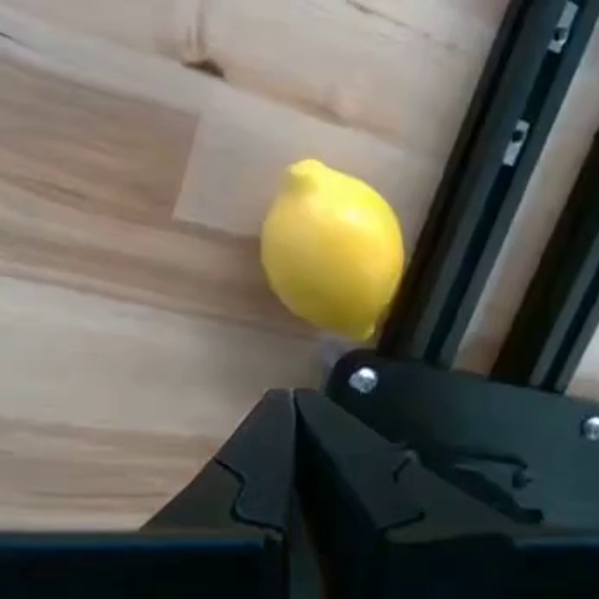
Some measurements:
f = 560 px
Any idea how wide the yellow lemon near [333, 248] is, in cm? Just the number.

4.8

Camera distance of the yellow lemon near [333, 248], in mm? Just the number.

175

